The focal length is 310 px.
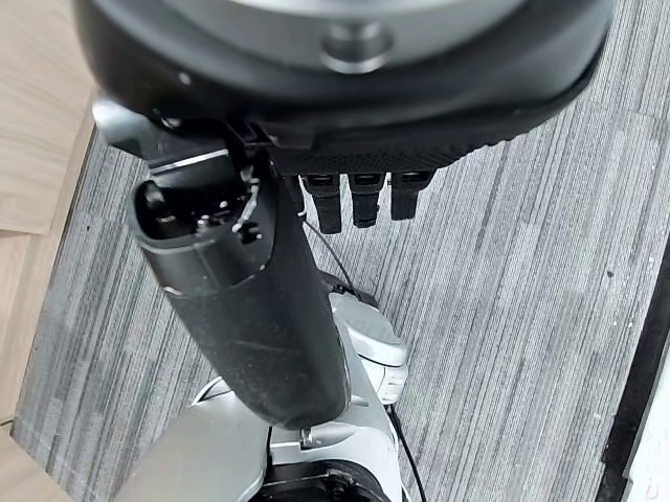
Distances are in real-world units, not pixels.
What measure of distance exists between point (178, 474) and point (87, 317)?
0.615 meters

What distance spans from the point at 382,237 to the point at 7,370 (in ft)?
2.401

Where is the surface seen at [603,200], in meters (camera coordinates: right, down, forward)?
(0.455, -0.103, 0.532)

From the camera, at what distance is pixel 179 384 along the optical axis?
1.898 feet

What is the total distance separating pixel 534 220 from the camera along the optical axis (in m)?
0.540

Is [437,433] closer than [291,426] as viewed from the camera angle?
No

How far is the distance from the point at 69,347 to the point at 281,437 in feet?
2.207

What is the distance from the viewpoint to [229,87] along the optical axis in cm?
4.6

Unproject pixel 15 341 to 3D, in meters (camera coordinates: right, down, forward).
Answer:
(-0.587, 0.148, 0.576)

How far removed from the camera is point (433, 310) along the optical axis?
548mm

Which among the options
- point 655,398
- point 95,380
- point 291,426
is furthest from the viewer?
point 95,380

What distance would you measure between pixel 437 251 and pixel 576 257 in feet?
0.749

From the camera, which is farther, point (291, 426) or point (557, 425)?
point (557, 425)

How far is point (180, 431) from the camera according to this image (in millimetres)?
158

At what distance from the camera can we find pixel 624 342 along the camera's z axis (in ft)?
1.705

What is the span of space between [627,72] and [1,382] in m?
1.243

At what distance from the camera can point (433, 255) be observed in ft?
1.815

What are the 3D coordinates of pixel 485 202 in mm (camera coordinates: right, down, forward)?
(263, -103, 549)

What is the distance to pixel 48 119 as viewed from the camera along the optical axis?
524 millimetres

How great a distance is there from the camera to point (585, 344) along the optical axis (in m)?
0.524

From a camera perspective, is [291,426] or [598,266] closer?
[291,426]

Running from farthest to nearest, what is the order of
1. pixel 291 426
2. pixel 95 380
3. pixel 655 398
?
pixel 95 380 > pixel 655 398 > pixel 291 426

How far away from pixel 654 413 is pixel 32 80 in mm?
1089
